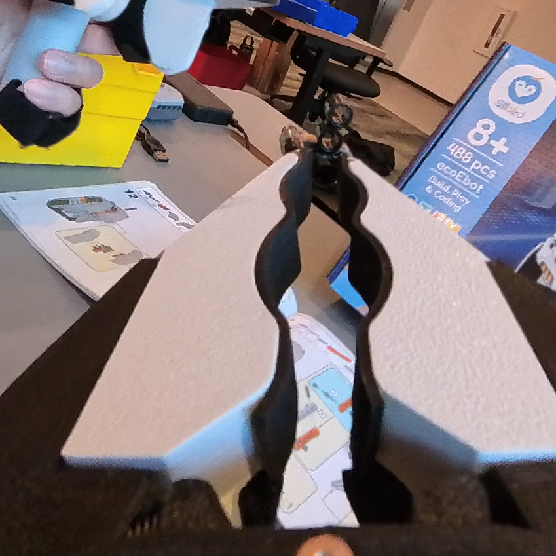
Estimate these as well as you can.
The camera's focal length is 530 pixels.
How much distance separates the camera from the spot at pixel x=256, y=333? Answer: 8.3 cm.
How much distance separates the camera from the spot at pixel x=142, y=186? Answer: 44.9 cm.
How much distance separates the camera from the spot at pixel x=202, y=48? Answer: 291.0 cm.
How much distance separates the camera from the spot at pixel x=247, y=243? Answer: 10.0 cm.
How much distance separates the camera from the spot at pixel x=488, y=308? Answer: 8.3 cm.
